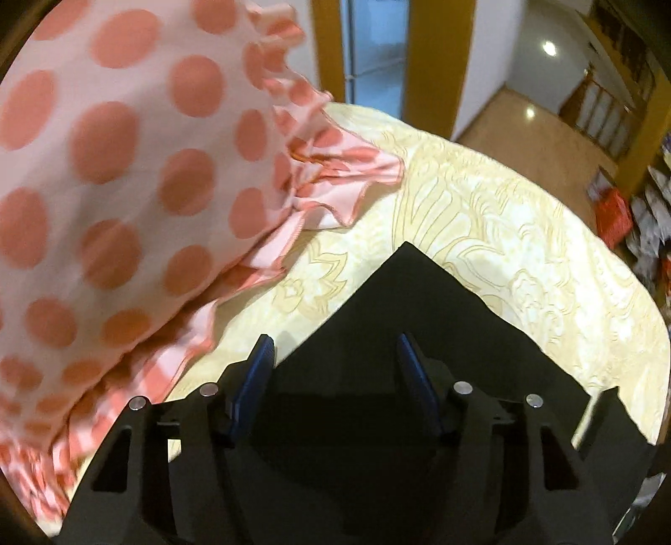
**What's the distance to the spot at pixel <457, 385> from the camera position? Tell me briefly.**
Roughly 7.3 centimeters from the viewpoint.

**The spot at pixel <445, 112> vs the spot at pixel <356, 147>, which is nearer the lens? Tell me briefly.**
Pretty sure it's the spot at pixel <356, 147>.

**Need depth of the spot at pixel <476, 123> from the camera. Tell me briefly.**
Depth: 154.4 centimeters.

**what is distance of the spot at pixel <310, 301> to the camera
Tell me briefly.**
It's roughly 13.2 centimeters from the lens.

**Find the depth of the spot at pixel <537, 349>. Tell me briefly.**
10.9 centimeters.

